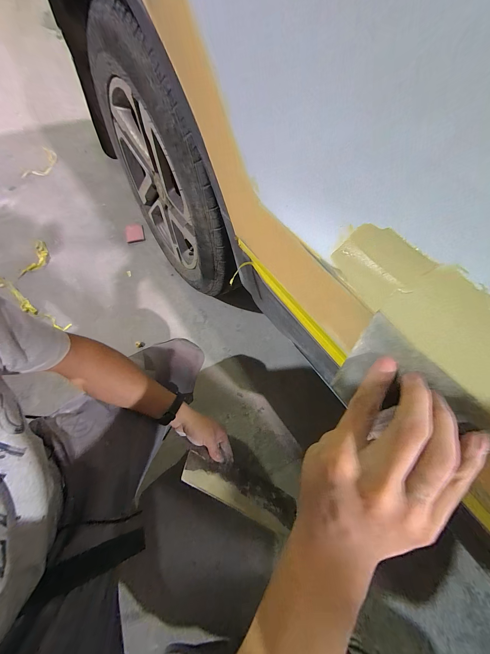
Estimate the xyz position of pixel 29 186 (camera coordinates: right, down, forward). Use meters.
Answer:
(-0.948, -0.618, 1.054)

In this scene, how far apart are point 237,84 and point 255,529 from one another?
1.02 meters

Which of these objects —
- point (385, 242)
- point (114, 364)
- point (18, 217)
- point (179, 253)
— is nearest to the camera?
point (385, 242)

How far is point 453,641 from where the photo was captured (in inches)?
20.76

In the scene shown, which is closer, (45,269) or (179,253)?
(179,253)

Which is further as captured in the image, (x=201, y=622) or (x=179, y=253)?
(x=179, y=253)

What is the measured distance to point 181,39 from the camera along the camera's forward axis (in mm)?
275

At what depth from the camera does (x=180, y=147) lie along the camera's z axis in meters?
0.42

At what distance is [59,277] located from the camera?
2.928 feet

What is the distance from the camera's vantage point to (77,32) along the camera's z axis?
0.55 metres

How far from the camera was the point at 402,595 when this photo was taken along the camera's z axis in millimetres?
555

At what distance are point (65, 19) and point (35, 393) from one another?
3.061 feet

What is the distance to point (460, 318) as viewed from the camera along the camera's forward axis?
0.556ft

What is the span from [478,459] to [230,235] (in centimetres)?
40.0

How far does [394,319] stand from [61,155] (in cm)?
162.0

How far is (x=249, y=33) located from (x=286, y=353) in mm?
729

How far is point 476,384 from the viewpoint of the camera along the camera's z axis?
0.17 metres

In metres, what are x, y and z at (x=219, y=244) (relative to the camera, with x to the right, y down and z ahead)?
(-0.055, -0.181, 0.526)

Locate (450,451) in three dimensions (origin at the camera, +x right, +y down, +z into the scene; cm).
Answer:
(12.3, 7.5, 14.4)

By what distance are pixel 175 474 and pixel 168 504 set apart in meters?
0.07

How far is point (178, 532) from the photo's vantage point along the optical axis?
0.61 meters

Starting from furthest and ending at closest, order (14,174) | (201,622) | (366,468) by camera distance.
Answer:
(14,174) → (201,622) → (366,468)

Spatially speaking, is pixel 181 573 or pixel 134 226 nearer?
pixel 181 573
